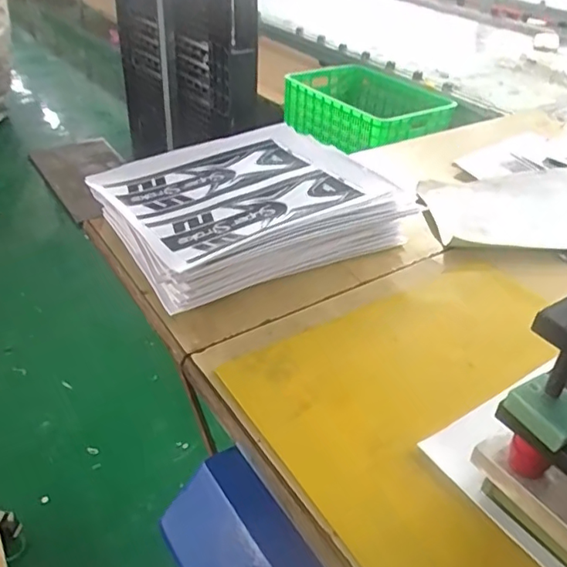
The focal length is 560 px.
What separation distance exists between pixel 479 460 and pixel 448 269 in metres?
0.334

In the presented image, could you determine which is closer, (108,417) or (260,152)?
(260,152)

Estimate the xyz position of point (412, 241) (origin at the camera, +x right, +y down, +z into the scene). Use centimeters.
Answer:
(17.5, -5.7, 76.9)

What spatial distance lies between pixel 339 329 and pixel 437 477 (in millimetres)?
179

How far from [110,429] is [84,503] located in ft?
0.680

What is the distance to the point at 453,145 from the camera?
1017mm

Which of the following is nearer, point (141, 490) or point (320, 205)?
point (320, 205)

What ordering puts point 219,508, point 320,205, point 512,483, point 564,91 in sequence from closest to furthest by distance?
point 512,483 → point 219,508 → point 320,205 → point 564,91

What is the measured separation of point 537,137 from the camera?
1.115 meters

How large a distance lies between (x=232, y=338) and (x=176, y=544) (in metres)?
0.205

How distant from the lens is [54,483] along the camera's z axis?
1546mm

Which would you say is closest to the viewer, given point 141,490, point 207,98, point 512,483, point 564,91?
point 512,483

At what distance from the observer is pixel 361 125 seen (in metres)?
2.019

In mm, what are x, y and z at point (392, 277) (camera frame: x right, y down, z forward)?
(136, -7, 699)

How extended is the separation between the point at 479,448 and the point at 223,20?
2.305 meters

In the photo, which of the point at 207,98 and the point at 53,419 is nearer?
the point at 53,419

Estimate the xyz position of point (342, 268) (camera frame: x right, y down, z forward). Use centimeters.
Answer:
(7.3, -1.9, 69.4)

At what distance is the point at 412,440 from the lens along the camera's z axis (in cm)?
49.0

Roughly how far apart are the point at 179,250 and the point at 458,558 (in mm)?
388

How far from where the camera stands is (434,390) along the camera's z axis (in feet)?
1.761

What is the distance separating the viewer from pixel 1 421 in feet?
5.345

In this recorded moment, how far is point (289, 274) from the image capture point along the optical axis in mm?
666

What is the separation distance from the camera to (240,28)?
2.479 m
